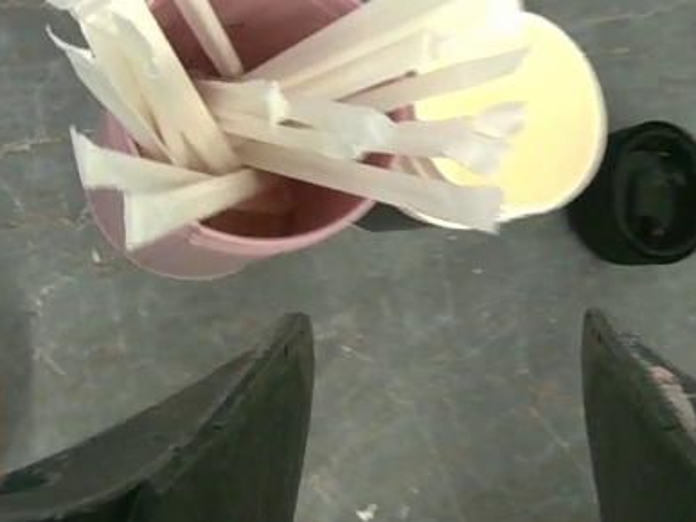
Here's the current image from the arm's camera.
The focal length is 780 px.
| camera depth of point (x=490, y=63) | 255 mm. |
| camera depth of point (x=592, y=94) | 323 mm. |
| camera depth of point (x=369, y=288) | 451 mm. |
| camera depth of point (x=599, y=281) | 509 mm. |
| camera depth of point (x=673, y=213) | 485 mm. |
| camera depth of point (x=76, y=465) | 87 mm. |
